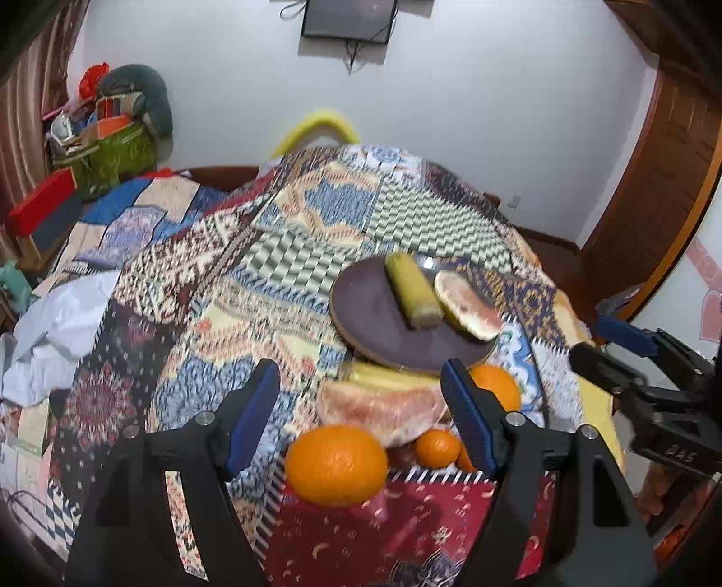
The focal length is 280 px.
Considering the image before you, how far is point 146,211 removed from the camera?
618mm

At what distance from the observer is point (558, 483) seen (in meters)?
0.051

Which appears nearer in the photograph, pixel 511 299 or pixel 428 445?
pixel 428 445

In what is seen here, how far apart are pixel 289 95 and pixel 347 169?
962 millimetres

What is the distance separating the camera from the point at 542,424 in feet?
0.711

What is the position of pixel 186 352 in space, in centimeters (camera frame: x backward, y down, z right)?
(-20.5, 5.4, -15.5)

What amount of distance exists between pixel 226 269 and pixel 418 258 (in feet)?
0.806

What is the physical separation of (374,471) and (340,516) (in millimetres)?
56

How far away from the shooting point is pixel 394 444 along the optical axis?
0.183 metres

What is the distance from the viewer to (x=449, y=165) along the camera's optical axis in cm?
140.9

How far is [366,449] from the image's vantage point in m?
0.149

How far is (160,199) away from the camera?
0.660 m

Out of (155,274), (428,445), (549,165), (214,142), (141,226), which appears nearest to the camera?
(428,445)

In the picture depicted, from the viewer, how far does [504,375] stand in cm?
21.0

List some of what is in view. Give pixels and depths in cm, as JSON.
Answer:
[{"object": "pomelo segment", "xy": [384, 408], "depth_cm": 19.6}]

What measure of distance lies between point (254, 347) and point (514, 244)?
547mm

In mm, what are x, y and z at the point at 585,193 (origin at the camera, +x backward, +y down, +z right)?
(-1479, -733, 1681)

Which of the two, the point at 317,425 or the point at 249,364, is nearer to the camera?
the point at 317,425
